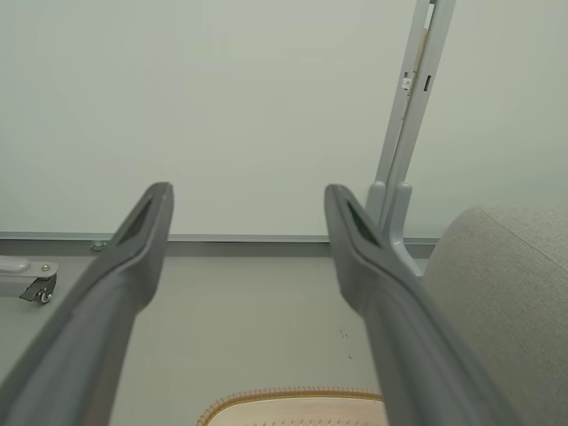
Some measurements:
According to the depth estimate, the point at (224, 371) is 69.9 cm from the camera.
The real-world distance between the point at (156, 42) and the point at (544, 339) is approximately 76.5 cm.
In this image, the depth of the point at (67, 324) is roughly 6.3 cm.
